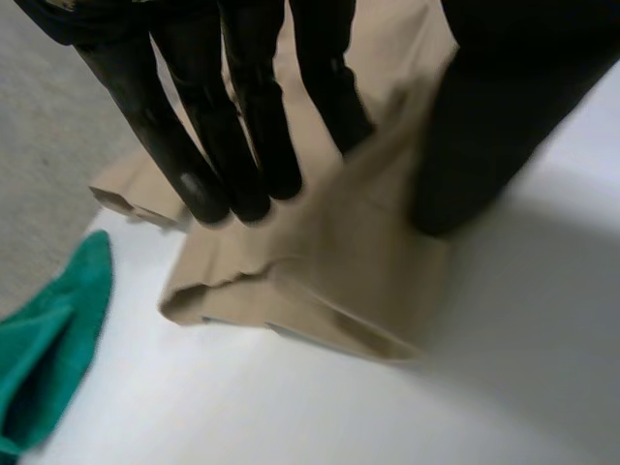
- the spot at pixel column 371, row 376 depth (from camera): 145 mm.
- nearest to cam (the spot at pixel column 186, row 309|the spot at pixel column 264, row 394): The spot at pixel column 264, row 394.
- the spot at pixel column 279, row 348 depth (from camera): 177 mm.
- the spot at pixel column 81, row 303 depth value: 331 mm.
